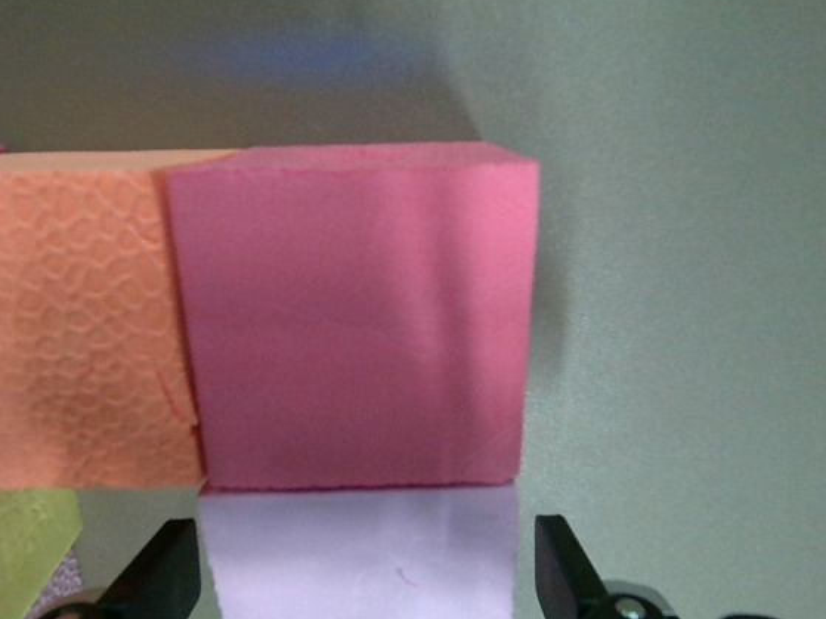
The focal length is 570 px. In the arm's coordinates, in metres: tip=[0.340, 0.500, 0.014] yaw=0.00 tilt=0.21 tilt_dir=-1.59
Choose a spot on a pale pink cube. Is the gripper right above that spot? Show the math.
Pale pink cube: pixel (356, 579)
Where the gripper would land: (367, 523)
Error right in the picture: about 0.001 m
Error up in the picture: about 0.021 m, after correcting for the viewing angle (in raw pixels, the point is below the landing spot)
Picture right, in the arm's axes = (cos(yaw), sin(yaw)) = (cos(0.00), sin(0.00)) = (1.000, 0.000)
Picture up, in the arm's axes = (-sin(yaw), cos(yaw)) = (0.000, 1.000)
Move = error right * picture right + error up * picture up = 0.001 * (1.000, 0.000) + 0.021 * (0.000, 1.000) = (0.001, 0.021) m
Target = tip + move = (0.340, 0.500) + (0.001, 0.021) = (0.341, 0.521) m
Length of the move = sqrt(0.001^2 + 0.021^2) = 0.021 m
Lined up (within 0.02 m)? 0.021 >= 0.02, so no
